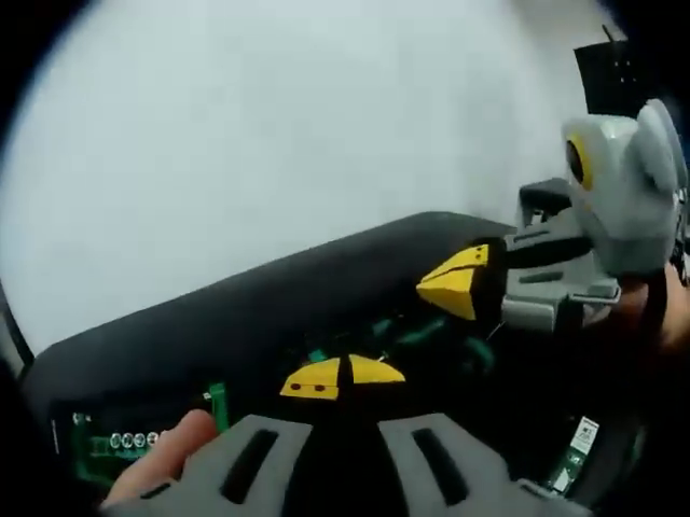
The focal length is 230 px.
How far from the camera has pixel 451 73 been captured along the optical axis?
0.437 m

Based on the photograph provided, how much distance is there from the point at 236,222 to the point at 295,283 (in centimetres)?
16.2

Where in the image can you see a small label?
[582, 435]

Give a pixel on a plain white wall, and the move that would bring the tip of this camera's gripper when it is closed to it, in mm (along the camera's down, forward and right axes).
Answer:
(270,140), offset (-237, 191, -125)

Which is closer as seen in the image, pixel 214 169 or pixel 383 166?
pixel 214 169

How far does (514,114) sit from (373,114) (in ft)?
2.709

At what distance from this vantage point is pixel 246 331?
0.581 feet

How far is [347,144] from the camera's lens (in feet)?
1.254

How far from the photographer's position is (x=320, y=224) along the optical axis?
1.328 feet

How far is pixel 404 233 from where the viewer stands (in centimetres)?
38.1

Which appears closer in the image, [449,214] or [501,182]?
[449,214]

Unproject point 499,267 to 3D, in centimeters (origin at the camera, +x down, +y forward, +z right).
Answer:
(0.6, 11.3, 8.8)

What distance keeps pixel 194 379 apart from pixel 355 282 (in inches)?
6.97

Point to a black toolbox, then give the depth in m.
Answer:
(270,312), 0.204 m

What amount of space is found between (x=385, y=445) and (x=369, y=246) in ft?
1.008

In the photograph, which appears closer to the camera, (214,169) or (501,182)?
(214,169)

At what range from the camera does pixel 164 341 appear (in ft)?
0.553

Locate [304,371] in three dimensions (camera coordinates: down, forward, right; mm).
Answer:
(50, 91, -20)

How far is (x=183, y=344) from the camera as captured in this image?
0.534 feet

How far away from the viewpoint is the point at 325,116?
344mm
